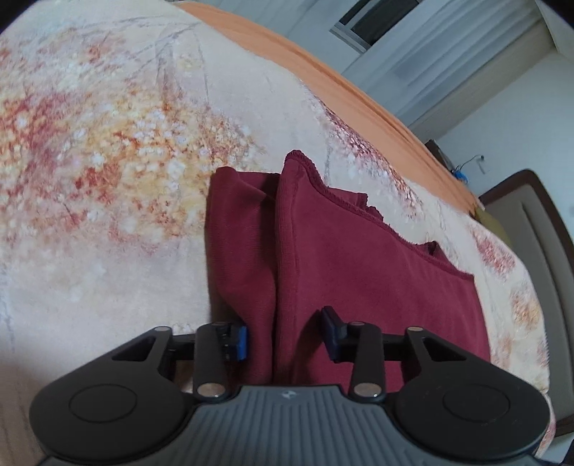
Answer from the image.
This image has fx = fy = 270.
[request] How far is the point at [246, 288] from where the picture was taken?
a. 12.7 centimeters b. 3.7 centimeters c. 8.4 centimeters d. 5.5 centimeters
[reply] a
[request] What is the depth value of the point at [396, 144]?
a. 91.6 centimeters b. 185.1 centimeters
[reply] a
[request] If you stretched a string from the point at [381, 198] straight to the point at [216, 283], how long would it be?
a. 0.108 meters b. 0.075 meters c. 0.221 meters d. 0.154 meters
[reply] c
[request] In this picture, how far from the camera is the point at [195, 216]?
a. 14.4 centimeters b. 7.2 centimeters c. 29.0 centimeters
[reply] a
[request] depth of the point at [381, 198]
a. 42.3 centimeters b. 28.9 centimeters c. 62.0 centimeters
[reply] b
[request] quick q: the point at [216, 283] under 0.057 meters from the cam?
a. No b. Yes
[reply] a
